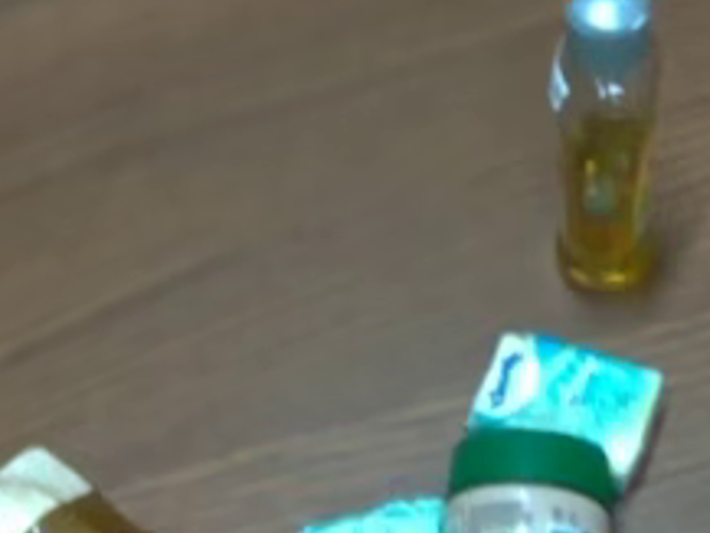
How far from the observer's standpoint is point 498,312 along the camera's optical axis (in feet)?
1.701

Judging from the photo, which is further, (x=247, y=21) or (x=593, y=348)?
(x=247, y=21)

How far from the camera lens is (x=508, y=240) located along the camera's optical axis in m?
0.540

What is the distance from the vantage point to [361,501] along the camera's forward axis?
0.479m

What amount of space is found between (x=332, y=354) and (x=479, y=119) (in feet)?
0.518

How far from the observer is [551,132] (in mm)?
571

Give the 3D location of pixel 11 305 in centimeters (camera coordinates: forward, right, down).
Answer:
(58.2, -18.8, 2.2)

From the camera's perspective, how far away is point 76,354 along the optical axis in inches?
21.84

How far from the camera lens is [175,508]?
496 millimetres

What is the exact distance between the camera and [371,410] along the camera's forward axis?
503 millimetres

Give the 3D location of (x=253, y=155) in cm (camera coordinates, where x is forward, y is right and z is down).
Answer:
(60.5, -5.7, -6.1)

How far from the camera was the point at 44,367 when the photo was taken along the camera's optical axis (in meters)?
0.555

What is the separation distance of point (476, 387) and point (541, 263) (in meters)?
0.075

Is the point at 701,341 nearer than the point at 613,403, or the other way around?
the point at 613,403

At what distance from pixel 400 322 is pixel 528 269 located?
6.8 cm

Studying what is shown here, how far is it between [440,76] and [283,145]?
0.315 feet

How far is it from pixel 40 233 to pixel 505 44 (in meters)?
0.283

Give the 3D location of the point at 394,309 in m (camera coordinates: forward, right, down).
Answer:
(0.532, 0.020, 0.022)

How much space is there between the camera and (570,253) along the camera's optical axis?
0.500 meters

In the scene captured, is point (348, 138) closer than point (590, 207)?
No

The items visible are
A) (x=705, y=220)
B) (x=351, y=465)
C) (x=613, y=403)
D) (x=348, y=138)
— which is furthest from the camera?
(x=348, y=138)

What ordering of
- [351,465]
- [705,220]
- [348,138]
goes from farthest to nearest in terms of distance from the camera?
[348,138] → [705,220] → [351,465]

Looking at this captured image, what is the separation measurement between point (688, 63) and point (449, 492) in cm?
28.9
